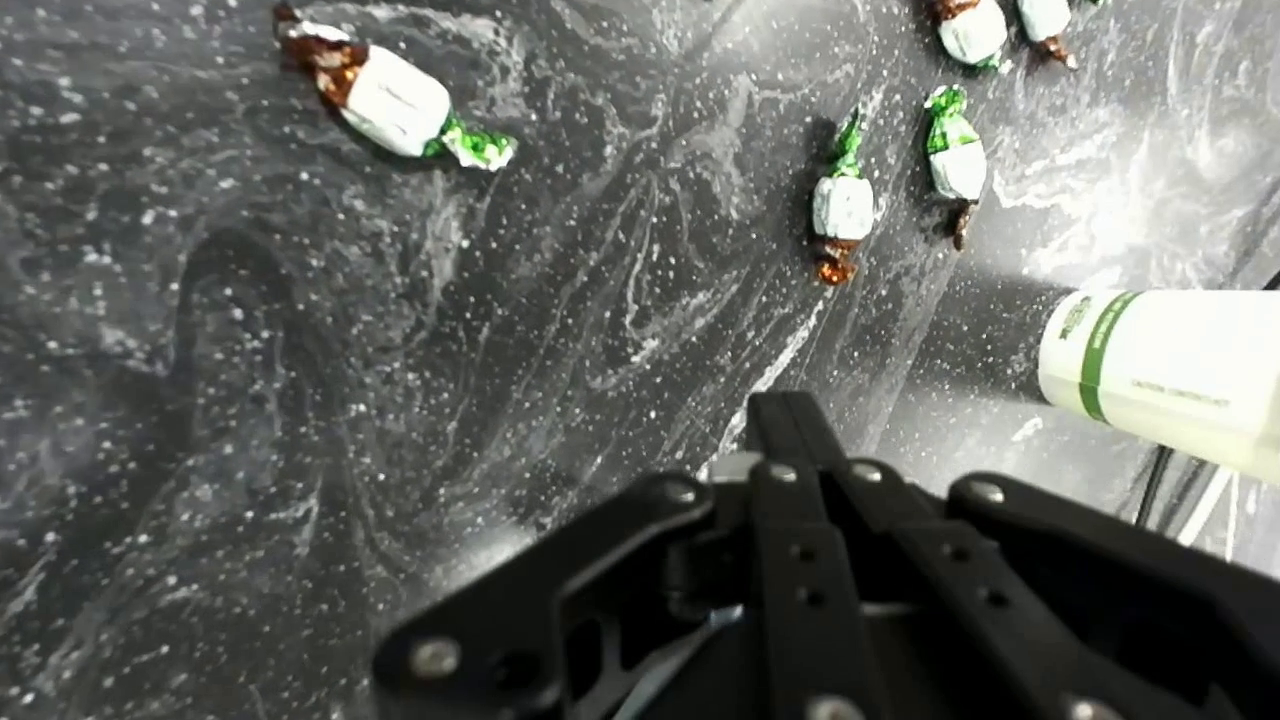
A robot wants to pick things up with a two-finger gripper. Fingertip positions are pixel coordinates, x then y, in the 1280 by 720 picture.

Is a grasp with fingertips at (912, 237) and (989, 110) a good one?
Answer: Yes

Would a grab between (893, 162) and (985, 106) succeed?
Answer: Yes

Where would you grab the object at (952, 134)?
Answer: [[905, 194], [985, 142]]

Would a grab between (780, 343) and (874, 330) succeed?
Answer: No

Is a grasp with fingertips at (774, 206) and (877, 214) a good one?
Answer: Yes

